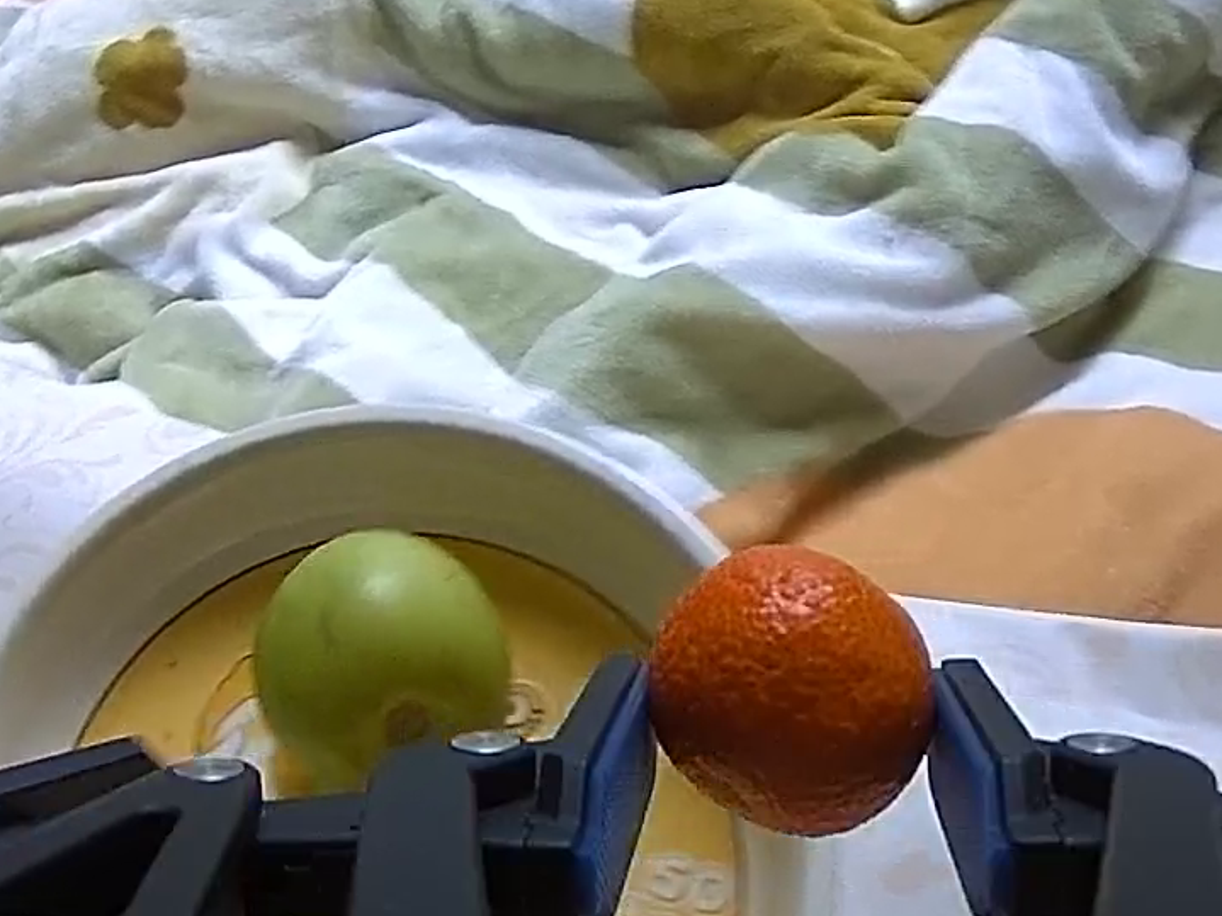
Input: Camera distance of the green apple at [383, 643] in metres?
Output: 0.222 meters
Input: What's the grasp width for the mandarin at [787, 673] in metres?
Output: 0.031 meters
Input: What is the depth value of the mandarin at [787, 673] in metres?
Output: 0.125 meters
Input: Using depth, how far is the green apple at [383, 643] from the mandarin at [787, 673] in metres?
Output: 0.123 meters
